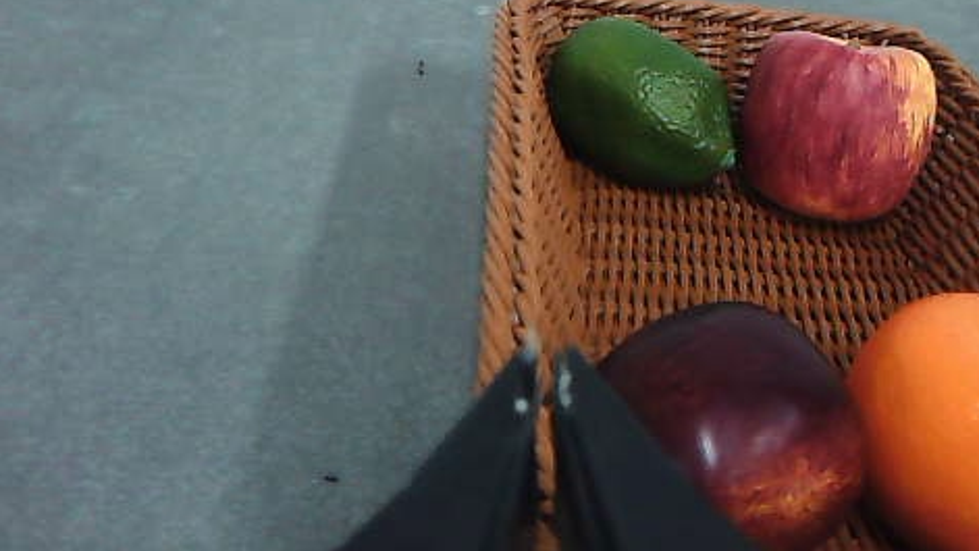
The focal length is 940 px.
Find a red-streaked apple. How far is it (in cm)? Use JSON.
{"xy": [834, 113], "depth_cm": 33.8}
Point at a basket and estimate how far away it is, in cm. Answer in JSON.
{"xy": [595, 256], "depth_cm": 33.9}
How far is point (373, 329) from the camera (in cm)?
31.0
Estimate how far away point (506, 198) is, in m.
0.269
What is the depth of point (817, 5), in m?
0.620
